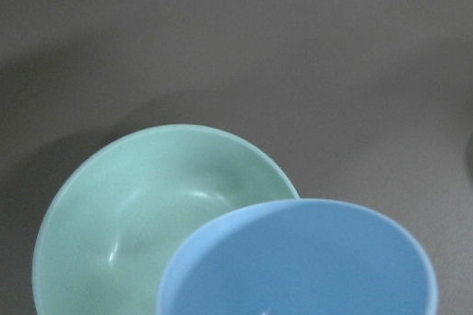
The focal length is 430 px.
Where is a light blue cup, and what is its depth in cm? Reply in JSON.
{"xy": [318, 264], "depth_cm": 17.6}
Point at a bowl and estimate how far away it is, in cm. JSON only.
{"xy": [118, 219], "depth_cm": 25.8}
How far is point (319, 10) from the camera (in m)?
0.340
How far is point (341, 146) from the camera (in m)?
0.312
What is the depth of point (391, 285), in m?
0.173
